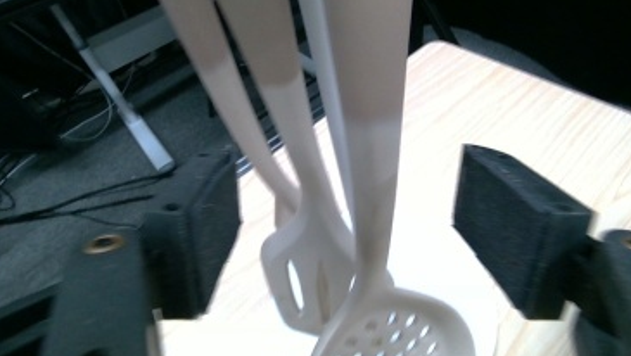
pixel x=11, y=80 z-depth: 1.68 m.
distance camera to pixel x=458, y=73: 0.57 m.
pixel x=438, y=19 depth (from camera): 1.37 m.
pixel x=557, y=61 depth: 1.18 m.
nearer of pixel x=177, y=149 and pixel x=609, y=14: Pixel x=609, y=14.
